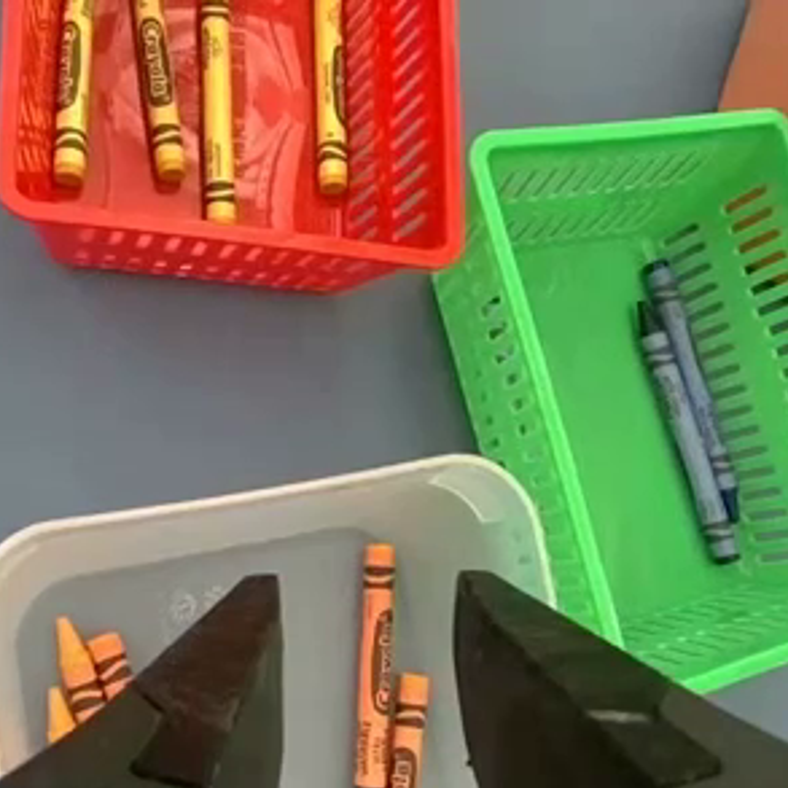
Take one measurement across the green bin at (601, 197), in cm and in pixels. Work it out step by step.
Physical size ≈ 15.0 cm
Opposite edges: (583, 127), (763, 668)
Size in the image = √((763 − 583)² + (668 − 127)²) = 570 px
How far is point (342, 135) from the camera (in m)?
0.27
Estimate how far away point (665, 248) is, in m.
0.30
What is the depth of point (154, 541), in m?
0.21
